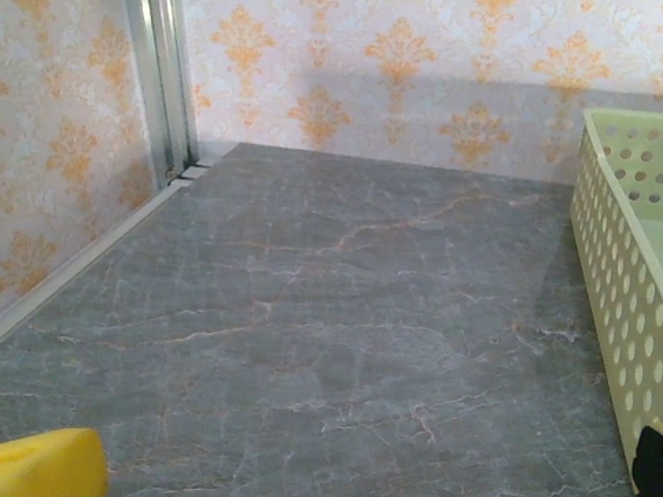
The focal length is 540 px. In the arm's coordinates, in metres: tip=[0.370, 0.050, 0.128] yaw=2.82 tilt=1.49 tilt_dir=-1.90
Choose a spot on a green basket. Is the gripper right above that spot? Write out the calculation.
Green basket: at (654, 218)
Going straight down, the gripper lands: below the image
Gap right in the image: about 0.227 m
Gap up in the image: about 0.309 m
Image right, in the arm's axes = (cos(yaw), sin(yaw)) = (cos(2.82), sin(2.82)) = (-0.949, 0.316)
Image up, in the arm's axes = (-sin(yaw), cos(yaw)) = (-0.316, -0.949)
Move = gap right * image right + gap up * image up = 0.227 * (-0.949, 0.316) + 0.309 * (-0.316, -0.949) = (-0.313, -0.222) m
Goal = tip + move = (0.370, 0.050) + (-0.313, -0.222) = (0.057, -0.172) m
Distance to move = sqrt((-0.313)^2 + (-0.222)^2) = 0.384 m
Lined up (within 0.02 m)? 0.384 >= 0.02, so no
